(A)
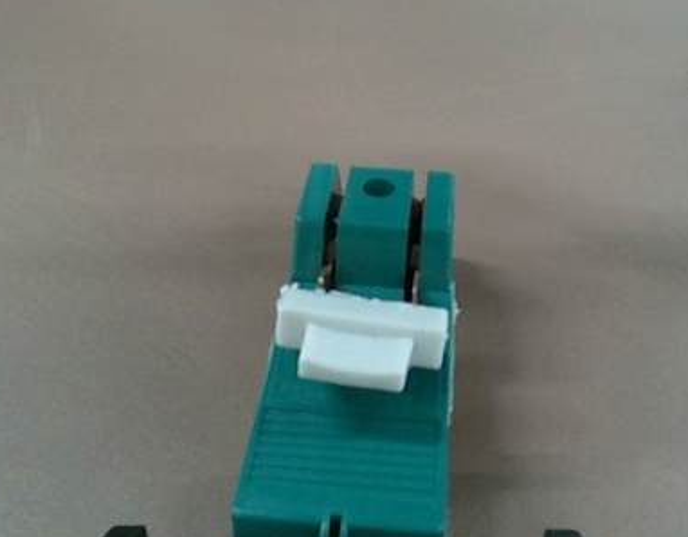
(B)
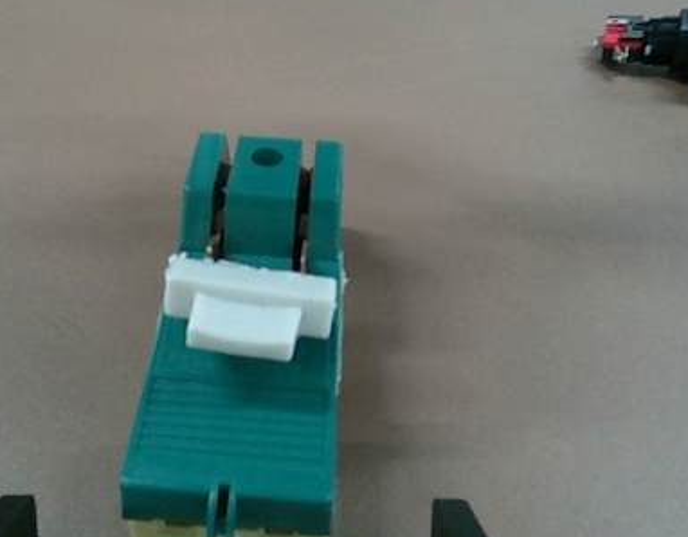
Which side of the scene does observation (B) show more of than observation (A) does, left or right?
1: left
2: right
2: right
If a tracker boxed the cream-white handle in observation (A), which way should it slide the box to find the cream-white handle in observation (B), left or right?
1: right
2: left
2: left
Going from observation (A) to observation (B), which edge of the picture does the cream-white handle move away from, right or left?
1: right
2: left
1: right
